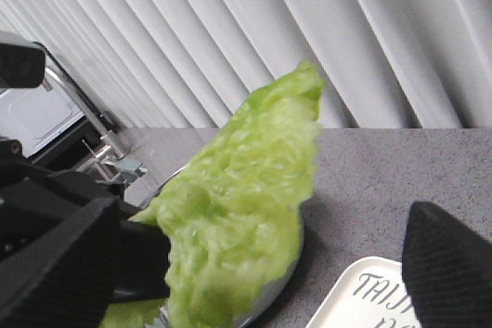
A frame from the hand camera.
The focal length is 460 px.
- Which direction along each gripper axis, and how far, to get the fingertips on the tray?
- 106 mm right; 291 mm down; 266 mm forward
